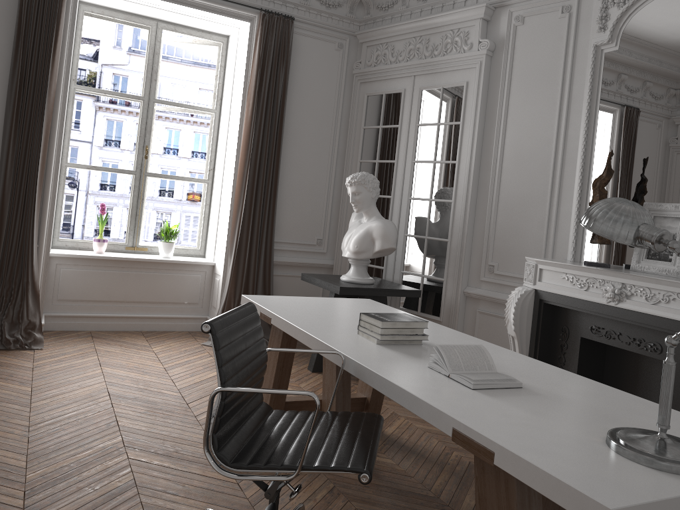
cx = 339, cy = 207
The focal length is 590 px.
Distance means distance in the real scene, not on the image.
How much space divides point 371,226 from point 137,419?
7.36ft

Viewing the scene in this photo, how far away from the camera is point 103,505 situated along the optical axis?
243 cm

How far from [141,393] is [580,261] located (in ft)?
10.1

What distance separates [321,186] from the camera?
19.5 feet

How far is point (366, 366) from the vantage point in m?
2.18

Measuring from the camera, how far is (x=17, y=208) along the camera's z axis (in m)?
4.68

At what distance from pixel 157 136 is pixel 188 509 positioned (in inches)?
271

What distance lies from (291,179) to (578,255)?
2809 millimetres

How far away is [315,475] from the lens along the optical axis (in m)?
2.91

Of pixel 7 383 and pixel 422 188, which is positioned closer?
pixel 7 383

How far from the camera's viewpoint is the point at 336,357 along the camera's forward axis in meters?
2.40

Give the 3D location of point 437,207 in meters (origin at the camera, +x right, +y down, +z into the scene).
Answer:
(0.84, 0.00, 5.07)

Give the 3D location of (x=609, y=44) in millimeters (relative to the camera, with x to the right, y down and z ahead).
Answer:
(1845, -1113, 4021)

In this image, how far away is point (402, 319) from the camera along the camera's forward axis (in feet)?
8.76

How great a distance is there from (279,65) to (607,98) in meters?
2.93

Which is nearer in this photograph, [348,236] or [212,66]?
[348,236]

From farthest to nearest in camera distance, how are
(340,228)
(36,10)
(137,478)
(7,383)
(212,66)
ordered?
1. (212,66)
2. (340,228)
3. (36,10)
4. (7,383)
5. (137,478)

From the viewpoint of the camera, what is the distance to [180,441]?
3.14 metres

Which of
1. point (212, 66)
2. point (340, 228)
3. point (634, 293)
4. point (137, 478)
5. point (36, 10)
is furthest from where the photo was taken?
point (212, 66)

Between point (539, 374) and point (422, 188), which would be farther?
point (422, 188)

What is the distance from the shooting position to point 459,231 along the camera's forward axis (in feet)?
15.9

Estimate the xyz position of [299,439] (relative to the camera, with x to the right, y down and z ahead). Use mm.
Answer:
(-139, 787, 1991)

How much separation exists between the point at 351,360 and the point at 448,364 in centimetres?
37
